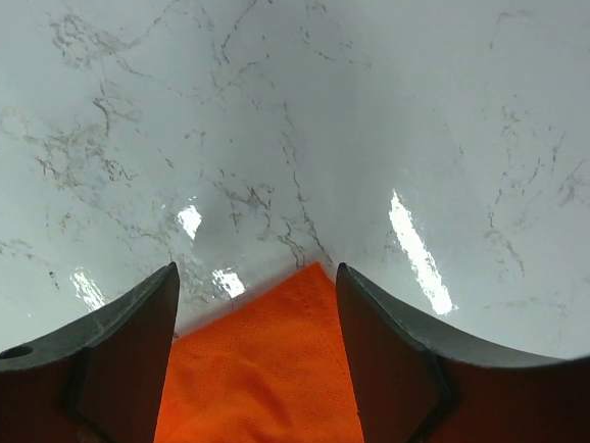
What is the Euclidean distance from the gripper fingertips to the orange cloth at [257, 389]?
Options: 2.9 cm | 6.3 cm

6.3 cm

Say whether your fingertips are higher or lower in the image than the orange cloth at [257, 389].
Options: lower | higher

higher

